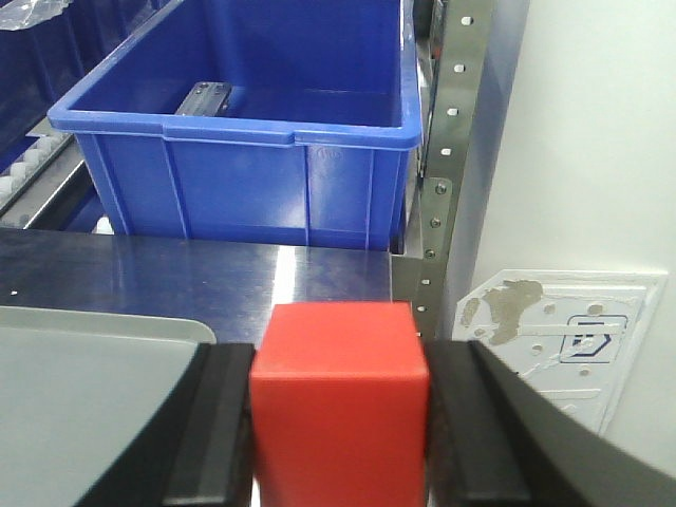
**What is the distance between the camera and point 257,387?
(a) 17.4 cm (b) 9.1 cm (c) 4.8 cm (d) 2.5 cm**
(b)

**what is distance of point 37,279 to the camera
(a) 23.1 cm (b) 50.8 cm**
(b)

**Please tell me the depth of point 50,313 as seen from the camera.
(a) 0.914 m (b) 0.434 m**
(b)

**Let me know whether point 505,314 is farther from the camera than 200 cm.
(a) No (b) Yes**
(a)

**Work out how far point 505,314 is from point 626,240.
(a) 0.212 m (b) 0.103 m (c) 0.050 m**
(a)

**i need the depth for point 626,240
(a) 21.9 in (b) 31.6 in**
(b)

